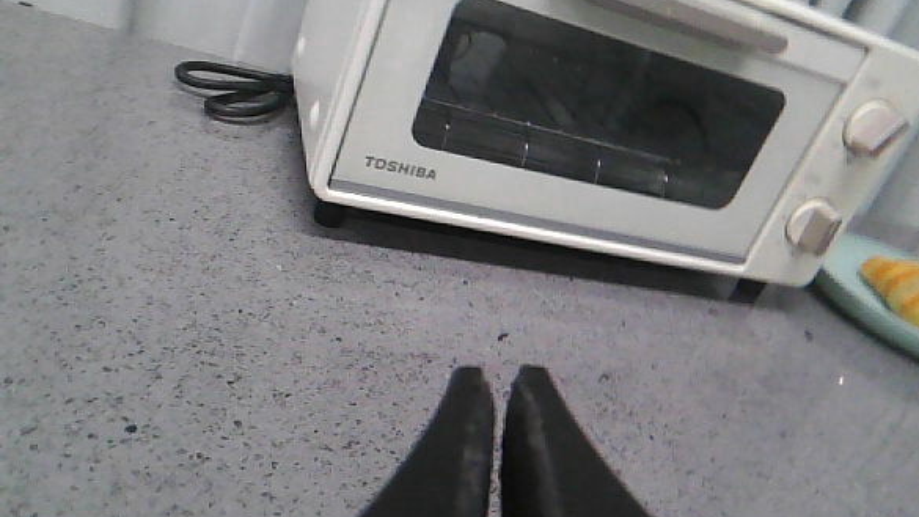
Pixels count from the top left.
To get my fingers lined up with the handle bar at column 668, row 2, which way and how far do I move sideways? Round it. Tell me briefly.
Maybe 9 cm right.

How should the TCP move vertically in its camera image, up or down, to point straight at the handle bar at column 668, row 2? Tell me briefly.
Looks like up.

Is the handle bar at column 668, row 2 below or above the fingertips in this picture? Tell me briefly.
The handle bar at column 668, row 2 appears above the fingertips in the picture.

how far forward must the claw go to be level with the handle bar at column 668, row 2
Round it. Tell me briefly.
30 cm along the approach axis.

